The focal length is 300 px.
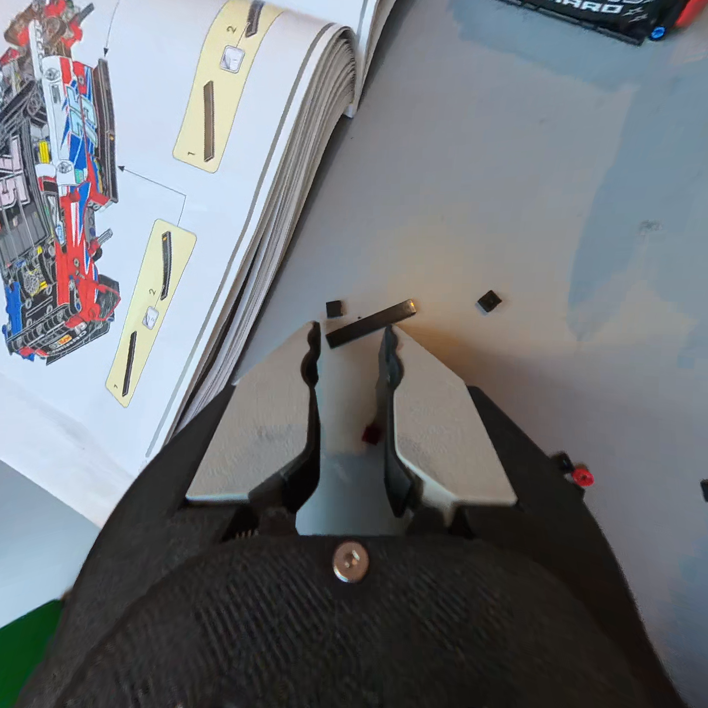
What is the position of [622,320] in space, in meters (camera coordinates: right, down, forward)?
(0.129, -0.016, 0.143)

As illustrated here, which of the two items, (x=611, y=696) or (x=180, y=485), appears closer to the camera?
(x=611, y=696)

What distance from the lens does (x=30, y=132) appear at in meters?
0.146

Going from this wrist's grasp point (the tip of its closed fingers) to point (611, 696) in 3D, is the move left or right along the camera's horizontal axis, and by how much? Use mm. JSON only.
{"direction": "right", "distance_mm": 33}

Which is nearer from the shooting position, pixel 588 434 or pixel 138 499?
pixel 138 499

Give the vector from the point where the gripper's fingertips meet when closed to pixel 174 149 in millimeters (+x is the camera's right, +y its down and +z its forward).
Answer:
(-80, -76, -19)

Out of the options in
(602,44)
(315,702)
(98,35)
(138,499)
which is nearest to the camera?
(315,702)

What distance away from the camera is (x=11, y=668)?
0.123m

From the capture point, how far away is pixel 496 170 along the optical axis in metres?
0.157

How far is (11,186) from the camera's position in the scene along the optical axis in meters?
0.152

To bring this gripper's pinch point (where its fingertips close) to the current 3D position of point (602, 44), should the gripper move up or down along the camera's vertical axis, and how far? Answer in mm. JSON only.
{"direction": "up", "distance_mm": 148}

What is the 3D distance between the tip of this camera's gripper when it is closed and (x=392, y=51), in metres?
0.160

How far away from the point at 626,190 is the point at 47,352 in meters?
0.310

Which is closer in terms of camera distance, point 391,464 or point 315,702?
point 315,702

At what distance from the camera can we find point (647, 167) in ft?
0.487

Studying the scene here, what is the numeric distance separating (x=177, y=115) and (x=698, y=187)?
248mm

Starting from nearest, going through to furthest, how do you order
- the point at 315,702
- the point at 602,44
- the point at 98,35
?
the point at 315,702, the point at 98,35, the point at 602,44

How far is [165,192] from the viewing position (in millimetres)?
136

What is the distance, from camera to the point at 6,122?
148 mm

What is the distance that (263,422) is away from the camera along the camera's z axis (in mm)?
81

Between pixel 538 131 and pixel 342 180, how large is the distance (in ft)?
0.346

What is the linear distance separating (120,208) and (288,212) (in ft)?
0.260

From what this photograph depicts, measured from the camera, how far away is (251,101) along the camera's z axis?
0.405 ft

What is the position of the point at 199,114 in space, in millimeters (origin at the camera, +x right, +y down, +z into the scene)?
(-67, -104, 129)

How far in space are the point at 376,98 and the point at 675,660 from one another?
30.6 centimetres

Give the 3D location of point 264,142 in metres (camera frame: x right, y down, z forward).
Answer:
(-0.037, -0.088, 0.124)

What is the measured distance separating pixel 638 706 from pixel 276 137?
0.173 m
